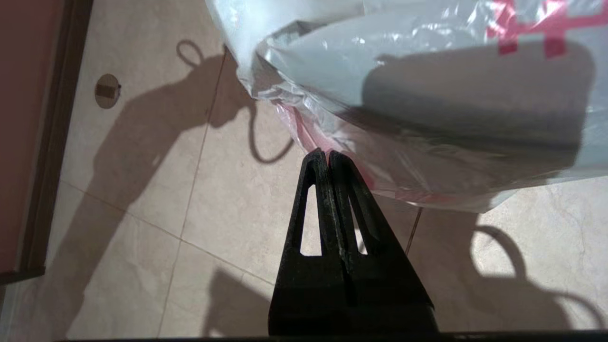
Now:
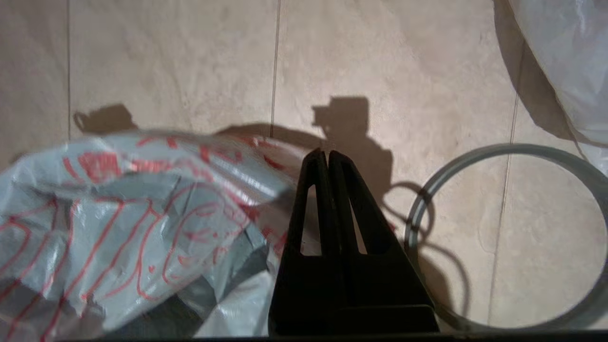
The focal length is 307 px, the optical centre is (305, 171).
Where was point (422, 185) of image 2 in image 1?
out of view
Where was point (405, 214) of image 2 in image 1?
out of view
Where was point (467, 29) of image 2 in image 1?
out of view
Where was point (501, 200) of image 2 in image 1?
out of view
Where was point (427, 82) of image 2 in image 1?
out of view
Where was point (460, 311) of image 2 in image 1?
out of view
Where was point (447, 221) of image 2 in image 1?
out of view
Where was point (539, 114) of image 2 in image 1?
out of view
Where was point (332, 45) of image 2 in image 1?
out of view
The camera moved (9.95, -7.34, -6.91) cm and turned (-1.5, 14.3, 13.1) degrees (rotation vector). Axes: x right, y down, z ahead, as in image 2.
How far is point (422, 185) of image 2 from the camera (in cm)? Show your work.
In image 1: out of view, so can't triangulate
Depth ≈ 39.6 cm
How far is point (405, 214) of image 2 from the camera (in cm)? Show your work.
In image 1: out of view, so can't triangulate
Depth ≈ 40.1 cm
